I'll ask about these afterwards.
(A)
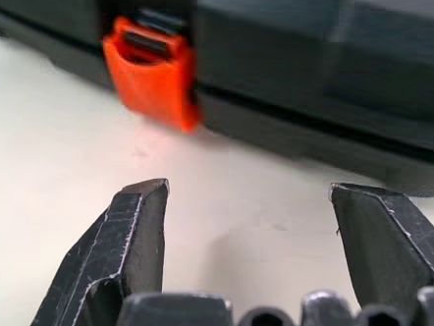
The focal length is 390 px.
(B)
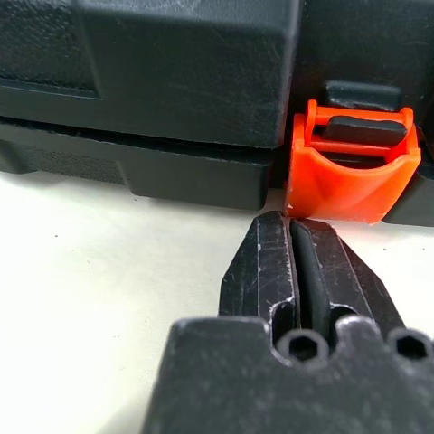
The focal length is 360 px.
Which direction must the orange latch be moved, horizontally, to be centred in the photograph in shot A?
right
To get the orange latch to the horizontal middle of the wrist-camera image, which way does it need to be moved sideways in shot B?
left
